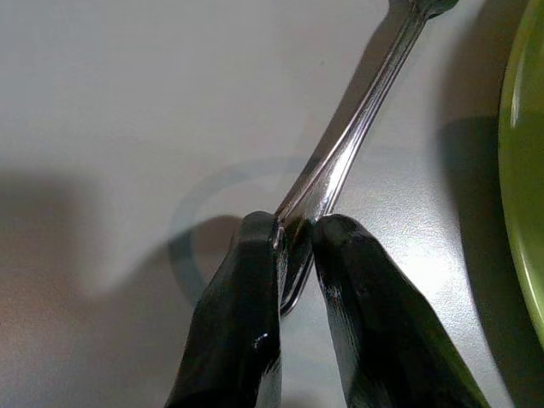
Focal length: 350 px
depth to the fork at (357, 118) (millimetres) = 117
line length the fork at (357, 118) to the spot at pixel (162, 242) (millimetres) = 75
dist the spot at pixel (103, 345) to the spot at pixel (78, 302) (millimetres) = 14
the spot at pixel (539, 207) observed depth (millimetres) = 109
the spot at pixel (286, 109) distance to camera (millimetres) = 113
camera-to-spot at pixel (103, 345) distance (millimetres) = 100
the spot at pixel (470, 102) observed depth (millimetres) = 114
